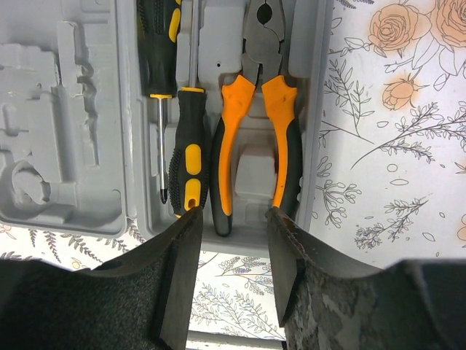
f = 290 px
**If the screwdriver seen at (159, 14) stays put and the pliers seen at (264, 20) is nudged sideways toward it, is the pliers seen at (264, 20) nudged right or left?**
Left.

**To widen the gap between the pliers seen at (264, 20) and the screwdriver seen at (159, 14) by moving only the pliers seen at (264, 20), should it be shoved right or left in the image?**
Right.

